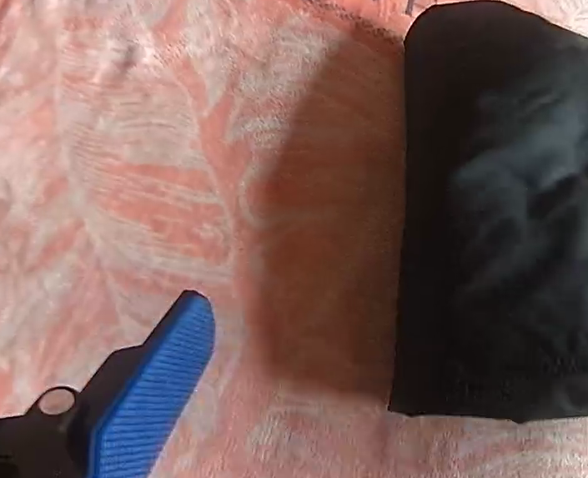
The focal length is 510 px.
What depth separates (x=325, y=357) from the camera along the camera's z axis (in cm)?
23.8

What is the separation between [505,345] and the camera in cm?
19.0

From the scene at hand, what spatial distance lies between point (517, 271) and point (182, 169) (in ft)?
0.57

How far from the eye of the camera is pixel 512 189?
0.704 ft

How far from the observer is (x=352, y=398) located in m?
0.23

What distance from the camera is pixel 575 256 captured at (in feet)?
0.65

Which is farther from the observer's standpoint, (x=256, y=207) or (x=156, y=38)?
(x=156, y=38)

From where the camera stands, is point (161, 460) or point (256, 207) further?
point (256, 207)

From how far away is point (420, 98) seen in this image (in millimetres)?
266

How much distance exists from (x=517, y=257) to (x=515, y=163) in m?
0.05

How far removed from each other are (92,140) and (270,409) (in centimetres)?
16.7

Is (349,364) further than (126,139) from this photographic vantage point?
No

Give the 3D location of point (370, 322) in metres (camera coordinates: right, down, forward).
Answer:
(0.036, 0.041, 0.249)

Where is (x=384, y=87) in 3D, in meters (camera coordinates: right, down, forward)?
(0.057, -0.097, 0.314)

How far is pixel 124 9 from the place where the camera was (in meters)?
0.31

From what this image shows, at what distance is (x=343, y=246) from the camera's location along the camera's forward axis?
0.864ft

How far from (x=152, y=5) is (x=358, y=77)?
5.95 inches

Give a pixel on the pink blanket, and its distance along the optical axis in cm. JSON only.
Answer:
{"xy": [2, 94], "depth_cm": 27.0}
